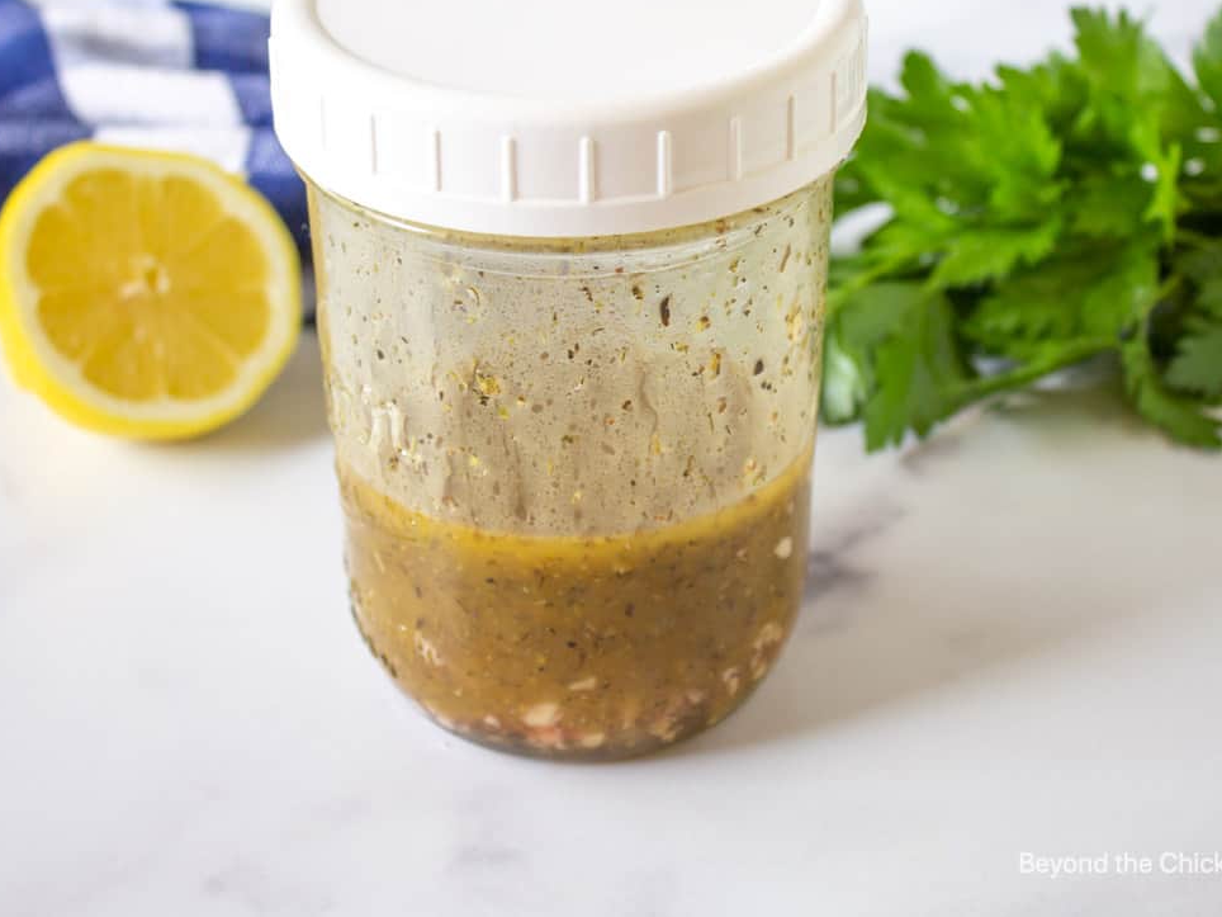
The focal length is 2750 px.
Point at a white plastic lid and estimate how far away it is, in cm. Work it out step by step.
Pixel: (568, 65)
Edge pixels: (271, 69), (861, 56)
Apparent size = sqrt((861 - 271)**2 + (69 - 56)**2) = 590 px
True size ~ 9.1 cm
Distance from the camera = focal length * true size / apparent size = 2750 * 9.1 / 590 = 42.4 cm
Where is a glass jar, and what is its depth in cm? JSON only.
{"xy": [565, 343], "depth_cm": 43.3}
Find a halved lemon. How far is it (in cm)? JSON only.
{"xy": [141, 292], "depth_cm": 55.2}
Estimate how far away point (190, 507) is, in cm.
54.7
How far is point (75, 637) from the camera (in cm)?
51.2
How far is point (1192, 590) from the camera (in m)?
0.521
